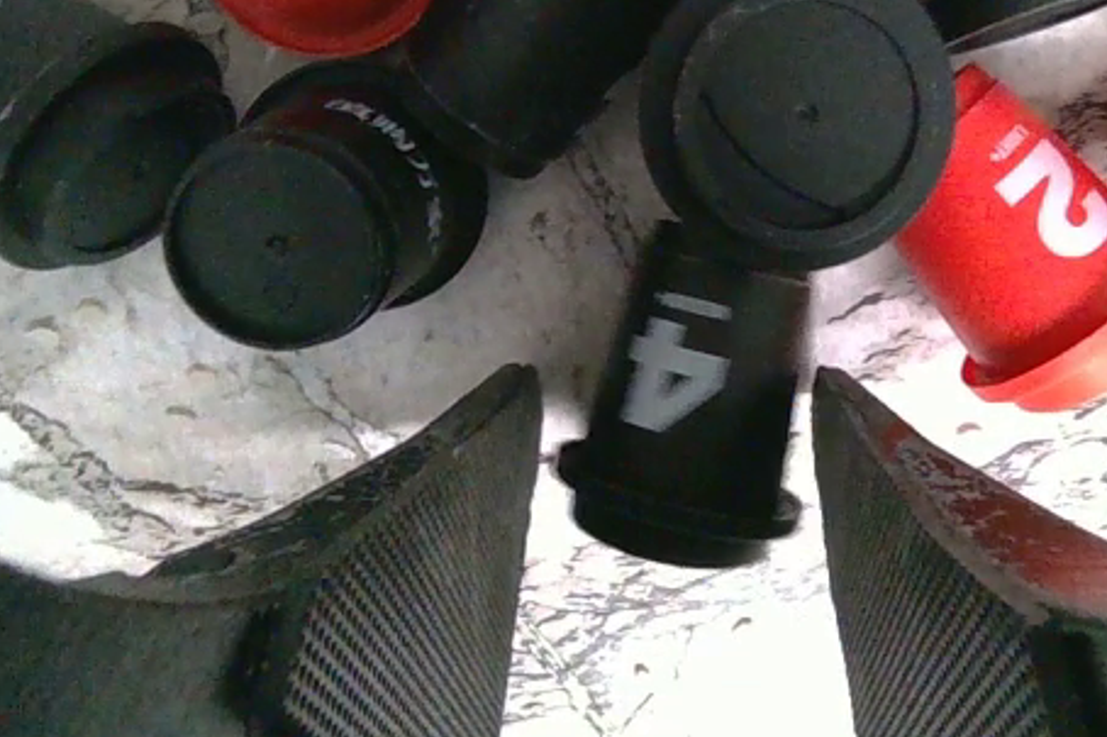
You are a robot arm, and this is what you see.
What's the length of the vector from the black pod seen at (67, 113) to the black coffee capsule seen at (327, 215)? (in cm) Approx. 3.4 centimeters.
What's the camera depth reading for the black pod seen at (67, 113)? (in cm) Approx. 10.9 centimeters.
Tell me the distance from the viewpoint to the black coffee capsule seen at (327, 215). (in cm) Approx. 10.6 centimeters.
Test: the black coffee capsule seen at (327, 215) width greater than 7 centimeters? Reply YES or NO. NO.
